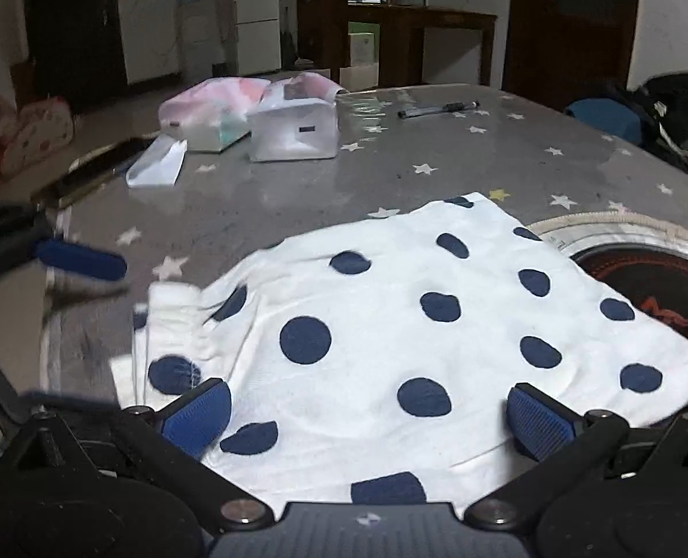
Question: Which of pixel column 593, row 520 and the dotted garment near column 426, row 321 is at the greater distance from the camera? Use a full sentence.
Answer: Comparing the dotted garment near column 426, row 321 and pixel column 593, row 520, the more distant object is the dotted garment near column 426, row 321.

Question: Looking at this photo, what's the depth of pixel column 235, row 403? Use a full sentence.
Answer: The distance from the camera to pixel column 235, row 403 is 0.13 meters.

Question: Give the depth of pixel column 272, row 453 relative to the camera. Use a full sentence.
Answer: The depth of pixel column 272, row 453 is 0.12 meters.

